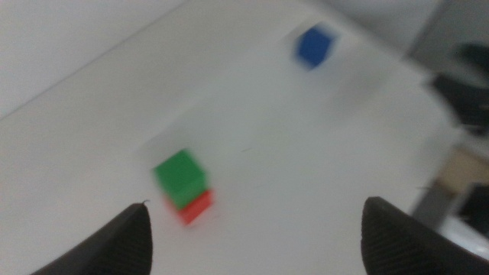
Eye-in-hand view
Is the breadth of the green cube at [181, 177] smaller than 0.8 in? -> no
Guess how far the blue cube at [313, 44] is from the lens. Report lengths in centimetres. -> approx. 63.8 cm
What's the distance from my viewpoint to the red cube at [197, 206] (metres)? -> approx. 0.482 m
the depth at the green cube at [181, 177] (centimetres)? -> approx. 42.8 cm
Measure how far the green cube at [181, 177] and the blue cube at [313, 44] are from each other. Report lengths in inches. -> approx. 14.4 in
